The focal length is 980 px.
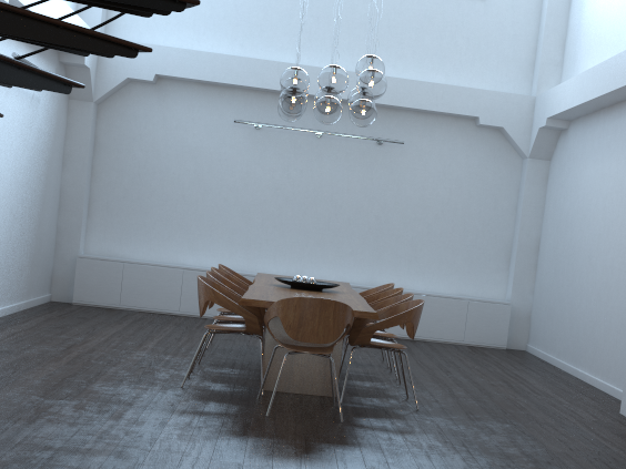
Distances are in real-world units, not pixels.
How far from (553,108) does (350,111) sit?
443cm

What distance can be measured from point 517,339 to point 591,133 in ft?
10.2

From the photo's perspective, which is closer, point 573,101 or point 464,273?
point 573,101

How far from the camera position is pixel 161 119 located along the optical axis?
13.1m

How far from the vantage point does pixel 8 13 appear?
4.22m

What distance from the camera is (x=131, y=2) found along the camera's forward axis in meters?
4.38

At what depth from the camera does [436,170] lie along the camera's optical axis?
43.2 ft

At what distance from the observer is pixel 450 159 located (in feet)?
43.2

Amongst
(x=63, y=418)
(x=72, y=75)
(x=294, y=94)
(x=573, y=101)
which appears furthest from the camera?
(x=72, y=75)

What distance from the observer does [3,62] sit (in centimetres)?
438

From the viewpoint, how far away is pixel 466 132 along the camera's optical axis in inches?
518

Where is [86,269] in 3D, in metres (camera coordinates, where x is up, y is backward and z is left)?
(-0.46, -12.60, 2.83)

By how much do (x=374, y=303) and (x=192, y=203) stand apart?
478 cm

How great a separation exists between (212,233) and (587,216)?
16.1ft

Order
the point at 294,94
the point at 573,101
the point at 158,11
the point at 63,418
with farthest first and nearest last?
the point at 573,101 > the point at 294,94 > the point at 63,418 > the point at 158,11

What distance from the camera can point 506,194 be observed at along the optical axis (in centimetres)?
1319

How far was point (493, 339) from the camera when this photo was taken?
1274 cm

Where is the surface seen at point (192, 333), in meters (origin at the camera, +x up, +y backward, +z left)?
(-1.09, -10.90, 1.32)

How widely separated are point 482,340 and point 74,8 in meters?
6.59

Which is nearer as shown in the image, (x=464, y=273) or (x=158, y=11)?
(x=158, y=11)

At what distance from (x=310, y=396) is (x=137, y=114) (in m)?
6.54

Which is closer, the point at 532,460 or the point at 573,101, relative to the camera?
the point at 532,460

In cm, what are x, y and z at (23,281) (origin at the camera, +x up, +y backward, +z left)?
(-54, -1138, 324)
